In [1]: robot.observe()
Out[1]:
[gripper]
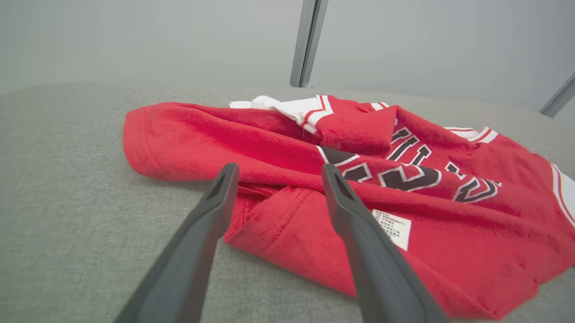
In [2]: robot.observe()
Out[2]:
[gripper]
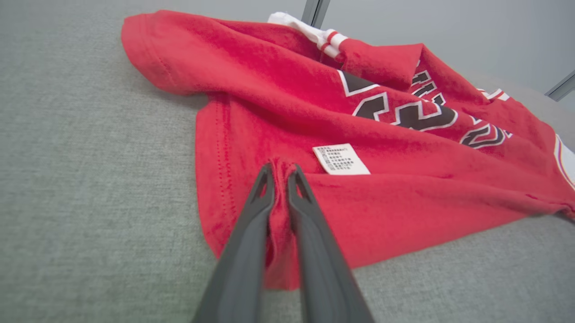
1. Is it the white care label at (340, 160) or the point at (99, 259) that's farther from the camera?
The white care label at (340, 160)
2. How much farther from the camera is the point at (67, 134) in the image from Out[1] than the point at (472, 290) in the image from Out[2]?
87 mm
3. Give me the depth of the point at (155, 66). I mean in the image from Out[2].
134 mm
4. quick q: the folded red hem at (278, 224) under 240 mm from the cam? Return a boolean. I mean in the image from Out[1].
True
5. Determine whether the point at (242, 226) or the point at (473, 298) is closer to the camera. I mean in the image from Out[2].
The point at (242, 226)
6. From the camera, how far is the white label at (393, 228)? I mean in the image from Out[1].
151 mm
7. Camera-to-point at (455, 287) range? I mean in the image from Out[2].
119 mm
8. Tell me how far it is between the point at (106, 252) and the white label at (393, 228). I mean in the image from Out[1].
185 mm
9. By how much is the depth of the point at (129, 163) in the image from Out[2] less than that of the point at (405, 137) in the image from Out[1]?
114 mm
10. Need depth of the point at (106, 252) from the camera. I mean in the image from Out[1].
131 mm
